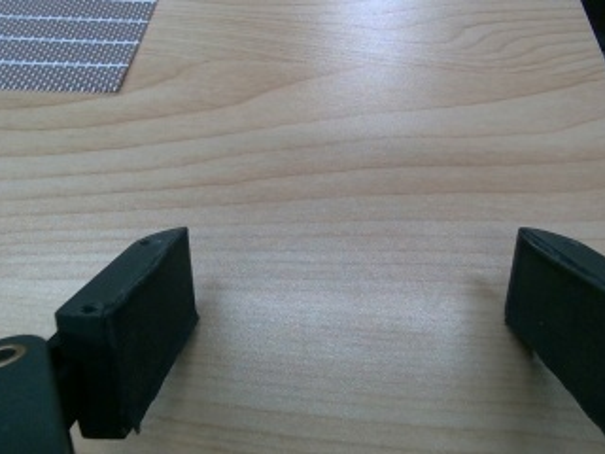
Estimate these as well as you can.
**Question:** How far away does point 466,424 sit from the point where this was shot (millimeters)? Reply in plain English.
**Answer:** Looking through the camera, point 466,424 is about 89 mm away.

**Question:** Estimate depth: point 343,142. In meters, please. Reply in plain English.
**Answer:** Relative to the camera, point 343,142 sits at a depth of 0.128 m.

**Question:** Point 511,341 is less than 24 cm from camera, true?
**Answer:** yes

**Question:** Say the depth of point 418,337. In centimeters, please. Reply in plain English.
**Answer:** Measured from the camera, point 418,337 is 9.9 cm away.

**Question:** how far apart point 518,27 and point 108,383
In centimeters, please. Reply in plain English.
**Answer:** The distance separating point 518,27 and point 108,383 is roughly 17.5 cm.

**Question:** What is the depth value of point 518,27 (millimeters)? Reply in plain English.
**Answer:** Seen from the camera, point 518,27 lies at a depth of 153 mm.

